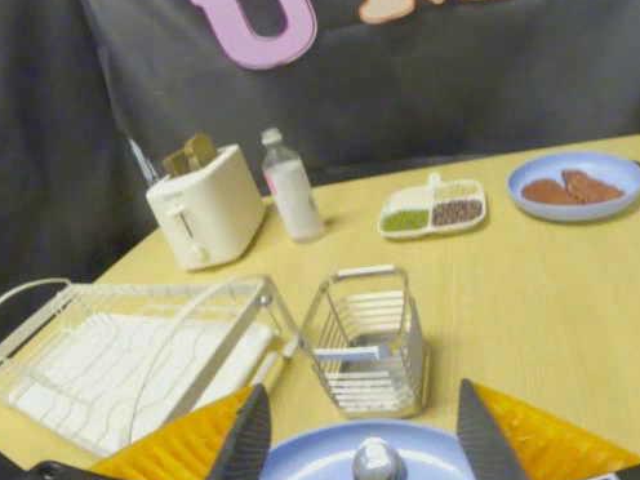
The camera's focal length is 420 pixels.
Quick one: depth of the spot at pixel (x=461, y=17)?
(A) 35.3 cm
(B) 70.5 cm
(B) 70.5 cm
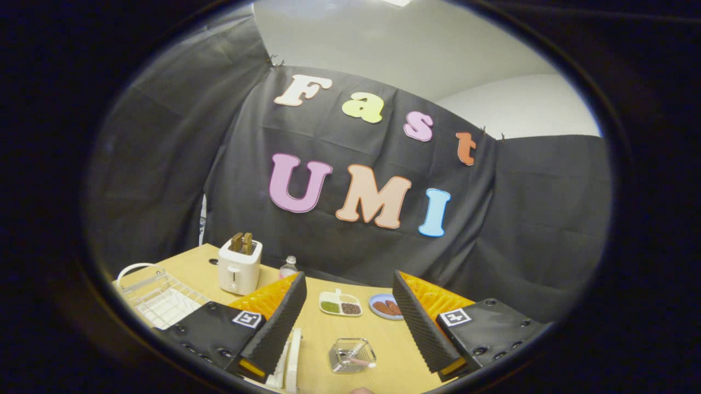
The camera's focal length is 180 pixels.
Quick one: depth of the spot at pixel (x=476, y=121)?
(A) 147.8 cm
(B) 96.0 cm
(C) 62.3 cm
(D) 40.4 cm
(A) 147.8 cm
